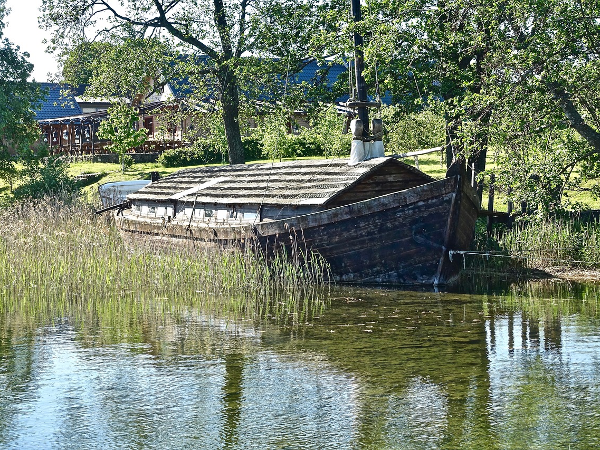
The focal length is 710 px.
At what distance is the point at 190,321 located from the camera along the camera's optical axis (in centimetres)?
1001

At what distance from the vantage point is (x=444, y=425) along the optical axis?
18.6ft

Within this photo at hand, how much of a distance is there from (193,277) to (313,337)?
15.5 ft

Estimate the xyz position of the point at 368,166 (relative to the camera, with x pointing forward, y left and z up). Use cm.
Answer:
(1368, -133, 112)

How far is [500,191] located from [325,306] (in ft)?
21.5

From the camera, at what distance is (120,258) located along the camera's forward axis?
1352 cm

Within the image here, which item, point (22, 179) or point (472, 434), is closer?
point (472, 434)

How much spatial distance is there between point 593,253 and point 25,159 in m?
24.3

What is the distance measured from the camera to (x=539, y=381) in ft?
22.7

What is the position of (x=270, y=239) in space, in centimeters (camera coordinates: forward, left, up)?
(1338, 56, -27)

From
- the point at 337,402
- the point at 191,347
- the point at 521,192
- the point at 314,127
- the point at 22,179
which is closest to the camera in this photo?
the point at 337,402

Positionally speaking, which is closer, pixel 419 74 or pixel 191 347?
pixel 191 347

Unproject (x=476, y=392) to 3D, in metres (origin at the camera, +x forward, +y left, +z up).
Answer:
(6.58, -1.64, -1.56)

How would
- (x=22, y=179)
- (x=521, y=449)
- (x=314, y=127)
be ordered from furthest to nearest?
(x=22, y=179) → (x=314, y=127) → (x=521, y=449)

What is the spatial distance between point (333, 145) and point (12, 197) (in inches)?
577

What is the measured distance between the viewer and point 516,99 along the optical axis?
14248 mm

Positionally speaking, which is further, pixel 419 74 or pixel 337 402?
pixel 419 74

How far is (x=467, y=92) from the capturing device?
51.5 ft

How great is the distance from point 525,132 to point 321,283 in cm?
531

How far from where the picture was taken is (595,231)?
1452 centimetres

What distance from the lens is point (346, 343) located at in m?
8.56

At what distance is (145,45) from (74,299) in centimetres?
1311

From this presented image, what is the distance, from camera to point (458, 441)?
211 inches
